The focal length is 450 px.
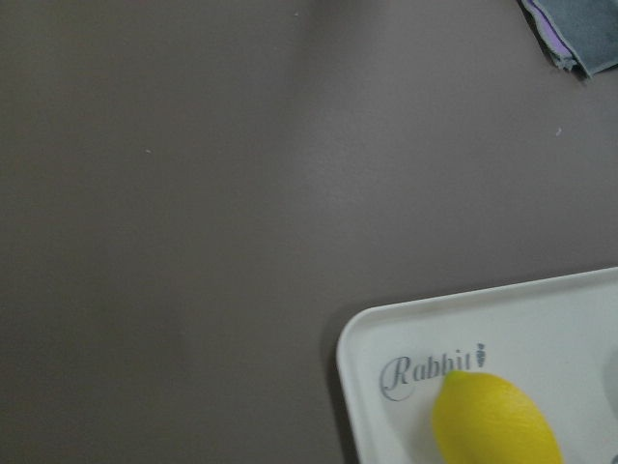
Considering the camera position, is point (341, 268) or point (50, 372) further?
point (341, 268)

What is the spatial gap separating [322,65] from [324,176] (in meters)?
0.11

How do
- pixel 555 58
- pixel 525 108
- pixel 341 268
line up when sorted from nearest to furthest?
pixel 341 268 < pixel 525 108 < pixel 555 58

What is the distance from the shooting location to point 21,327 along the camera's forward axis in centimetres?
26.9

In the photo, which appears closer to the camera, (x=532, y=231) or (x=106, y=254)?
(x=106, y=254)

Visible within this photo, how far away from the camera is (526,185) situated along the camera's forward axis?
15.62 inches

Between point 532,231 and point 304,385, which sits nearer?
point 304,385

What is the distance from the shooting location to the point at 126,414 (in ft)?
0.87

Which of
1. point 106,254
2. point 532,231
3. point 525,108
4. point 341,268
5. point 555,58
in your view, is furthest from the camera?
point 555,58

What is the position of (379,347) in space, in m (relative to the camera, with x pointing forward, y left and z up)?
(0.314, -0.049, -0.079)

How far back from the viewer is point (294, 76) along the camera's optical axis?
379mm

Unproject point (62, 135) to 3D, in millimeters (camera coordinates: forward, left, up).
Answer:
(315, 173, 69)

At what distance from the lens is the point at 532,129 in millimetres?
421

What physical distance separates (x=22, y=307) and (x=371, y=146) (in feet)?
0.90

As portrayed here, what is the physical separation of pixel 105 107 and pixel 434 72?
28.5 centimetres

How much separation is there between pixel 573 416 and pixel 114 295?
13.21 inches

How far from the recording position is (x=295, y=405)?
28.9cm

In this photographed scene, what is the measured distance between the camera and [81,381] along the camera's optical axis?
26.6cm

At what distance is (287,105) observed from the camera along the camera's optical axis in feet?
1.20

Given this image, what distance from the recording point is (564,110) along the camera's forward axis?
1.443 ft

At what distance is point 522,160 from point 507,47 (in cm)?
13.0

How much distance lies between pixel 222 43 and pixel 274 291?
21.2cm

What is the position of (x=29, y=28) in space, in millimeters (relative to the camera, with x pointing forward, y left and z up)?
(336, 211, 155)
